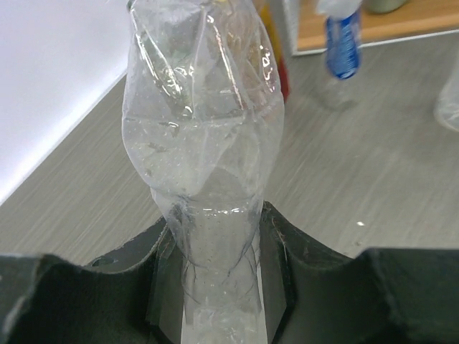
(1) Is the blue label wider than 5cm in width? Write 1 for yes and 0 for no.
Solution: 0
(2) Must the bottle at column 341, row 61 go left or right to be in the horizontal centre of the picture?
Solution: left
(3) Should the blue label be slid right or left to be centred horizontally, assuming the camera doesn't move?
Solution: left
